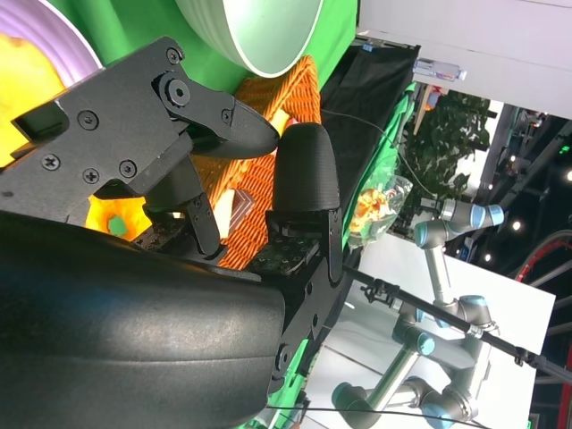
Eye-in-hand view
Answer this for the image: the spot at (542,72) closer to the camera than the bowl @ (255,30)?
no
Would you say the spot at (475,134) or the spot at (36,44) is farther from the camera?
spot at (475,134)
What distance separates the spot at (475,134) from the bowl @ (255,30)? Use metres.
4.15
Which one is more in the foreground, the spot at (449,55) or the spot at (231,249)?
spot at (231,249)
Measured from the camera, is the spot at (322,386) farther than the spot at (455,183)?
no
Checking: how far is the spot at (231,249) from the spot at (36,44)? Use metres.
0.32
